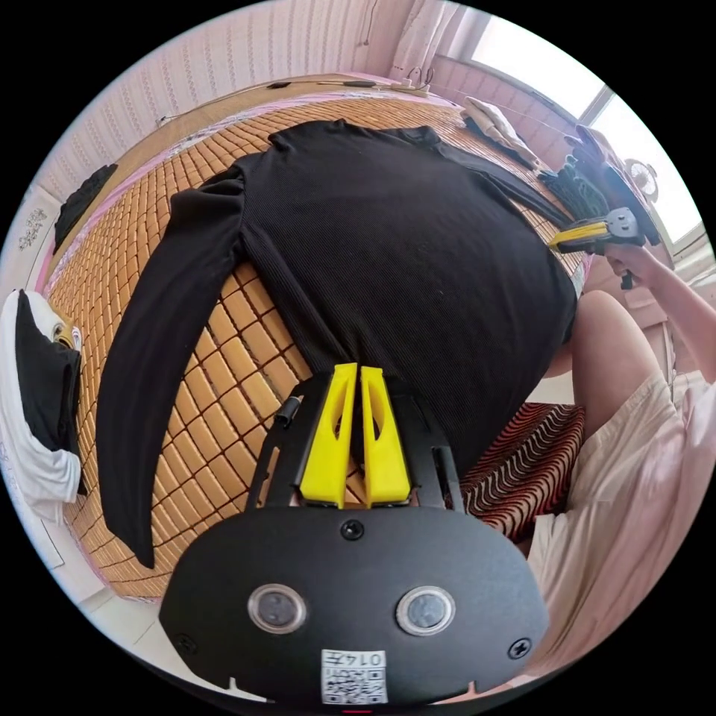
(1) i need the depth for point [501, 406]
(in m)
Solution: about 0.236 metres
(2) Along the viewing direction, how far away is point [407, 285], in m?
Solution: about 0.229 metres
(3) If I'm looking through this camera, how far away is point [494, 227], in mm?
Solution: about 269 millimetres
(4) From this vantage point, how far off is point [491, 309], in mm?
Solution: about 239 millimetres
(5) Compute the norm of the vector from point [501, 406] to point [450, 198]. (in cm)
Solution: about 33.9 centimetres
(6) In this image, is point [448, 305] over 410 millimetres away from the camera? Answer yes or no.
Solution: no
